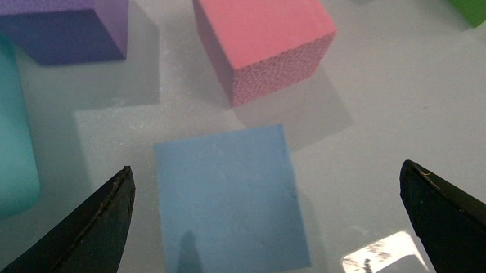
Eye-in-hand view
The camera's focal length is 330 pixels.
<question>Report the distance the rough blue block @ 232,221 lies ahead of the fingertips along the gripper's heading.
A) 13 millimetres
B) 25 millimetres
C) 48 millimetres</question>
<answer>A</answer>
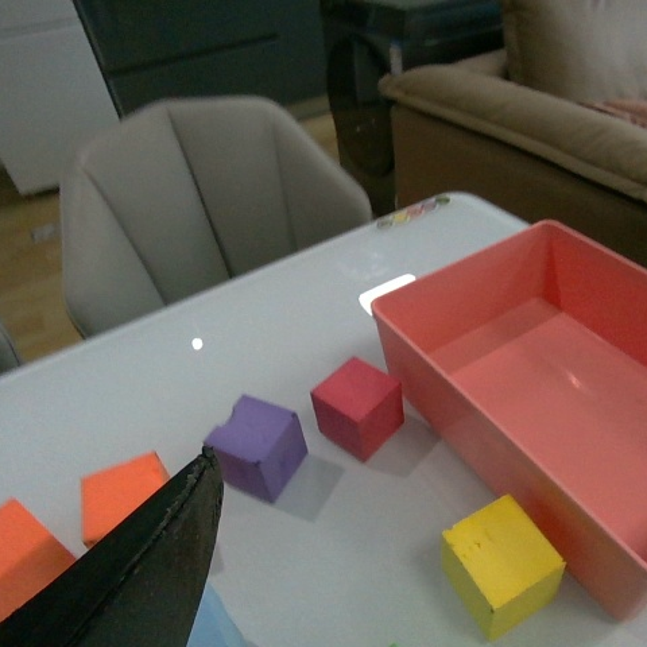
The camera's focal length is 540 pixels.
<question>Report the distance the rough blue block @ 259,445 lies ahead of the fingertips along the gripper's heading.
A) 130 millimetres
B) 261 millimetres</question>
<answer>B</answer>
